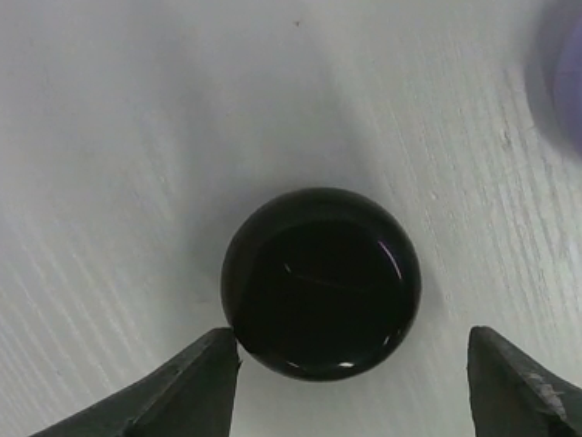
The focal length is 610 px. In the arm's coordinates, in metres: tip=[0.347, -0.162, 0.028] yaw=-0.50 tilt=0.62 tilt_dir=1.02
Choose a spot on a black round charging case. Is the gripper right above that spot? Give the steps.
Black round charging case: pixel (321, 282)
Spot straight below the gripper: (349, 340)
Gap right in the image ~ -0.006 m
Gap up in the image ~ 0.018 m
Image right, in the arm's axes = (cos(yaw), sin(yaw)) = (cos(-0.50), sin(-0.50)) = (0.878, -0.479)
Image up, in the arm's axes = (-sin(yaw), cos(yaw)) = (0.479, 0.878)
Move = gap right * image right + gap up * image up = -0.006 * (0.878, -0.479) + 0.018 * (0.479, 0.878) = (0.003, 0.019) m
New position = tip + move = (0.347, -0.162) + (0.003, 0.019) = (0.350, -0.143) m
Length of the move = sqrt(0.003**2 + 0.019**2) = 0.019 m
Lined up (within 0.02 m)? 0.019 < 0.02, so yes
